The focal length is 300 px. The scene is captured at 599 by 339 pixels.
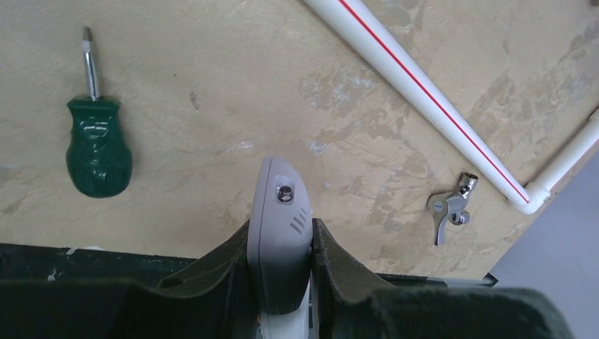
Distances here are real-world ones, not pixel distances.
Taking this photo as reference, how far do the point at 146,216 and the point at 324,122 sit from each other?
16.3cm

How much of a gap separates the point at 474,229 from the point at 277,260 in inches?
19.45

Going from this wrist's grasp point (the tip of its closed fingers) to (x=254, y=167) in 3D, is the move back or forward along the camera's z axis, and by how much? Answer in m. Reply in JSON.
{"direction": "forward", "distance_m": 0.107}

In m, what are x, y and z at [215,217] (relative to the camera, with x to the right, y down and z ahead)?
(-0.078, 0.039, 0.265)

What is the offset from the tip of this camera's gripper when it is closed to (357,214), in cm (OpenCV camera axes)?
(6.8, 2.4, 19.7)

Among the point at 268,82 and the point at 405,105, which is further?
the point at 405,105

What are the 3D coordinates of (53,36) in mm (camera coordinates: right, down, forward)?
(-134, -72, 160)

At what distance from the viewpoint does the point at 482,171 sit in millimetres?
381

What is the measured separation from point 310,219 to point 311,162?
0.544 feet

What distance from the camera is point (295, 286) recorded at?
111 millimetres

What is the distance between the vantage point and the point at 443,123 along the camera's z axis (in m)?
0.293

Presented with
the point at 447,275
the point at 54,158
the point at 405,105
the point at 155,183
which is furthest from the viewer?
the point at 447,275

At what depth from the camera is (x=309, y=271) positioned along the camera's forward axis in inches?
4.54

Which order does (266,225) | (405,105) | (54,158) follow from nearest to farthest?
(266,225) < (54,158) < (405,105)

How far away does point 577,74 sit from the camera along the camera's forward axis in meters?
0.388

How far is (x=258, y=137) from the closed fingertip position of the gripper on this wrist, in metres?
0.111

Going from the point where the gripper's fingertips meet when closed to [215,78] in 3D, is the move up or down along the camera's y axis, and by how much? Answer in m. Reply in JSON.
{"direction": "up", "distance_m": 0.088}

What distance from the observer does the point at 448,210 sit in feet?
1.211

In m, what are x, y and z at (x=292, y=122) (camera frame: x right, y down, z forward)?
(-0.010, -0.040, 0.248)

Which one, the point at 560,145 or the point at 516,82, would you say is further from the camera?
the point at 560,145

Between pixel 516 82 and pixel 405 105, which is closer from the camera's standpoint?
pixel 405 105

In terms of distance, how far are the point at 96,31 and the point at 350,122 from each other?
193 millimetres

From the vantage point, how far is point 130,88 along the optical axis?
18.7cm

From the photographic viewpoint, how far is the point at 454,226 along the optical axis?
0.459 metres

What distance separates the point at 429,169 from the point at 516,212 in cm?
29.1

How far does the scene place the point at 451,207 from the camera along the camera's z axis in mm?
373

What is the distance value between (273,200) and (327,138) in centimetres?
17.4
